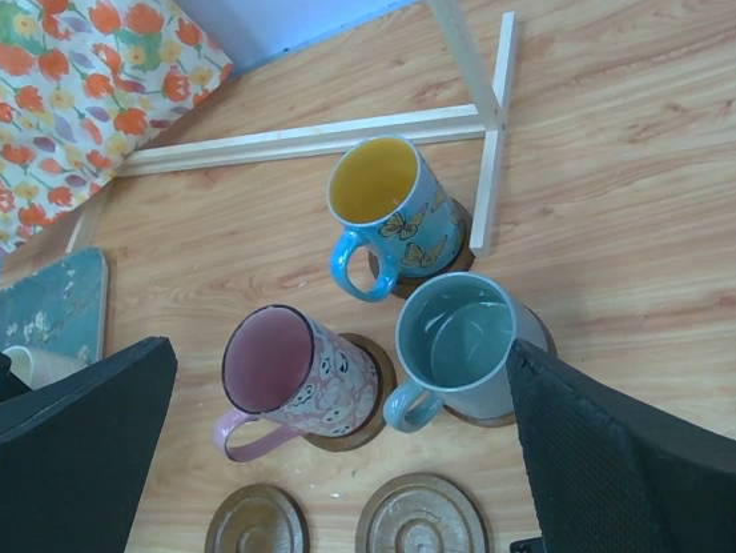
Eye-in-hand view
1. Between the spot at (221, 313) and the spot at (541, 251), which is nearer the lens?
Comparing the spot at (541, 251) with the spot at (221, 313), the nearer to the camera is the spot at (541, 251).
2. What's the front-to-back distance from the spot at (107, 449) to the spot at (411, 331), relative to the camera?
Subtracting the depth of the spot at (107, 449) from that of the spot at (411, 331) gives 337 mm.
3. Is the gap between the camera and the spot at (97, 389) smaller than 220 mm? (Y/N)
Y
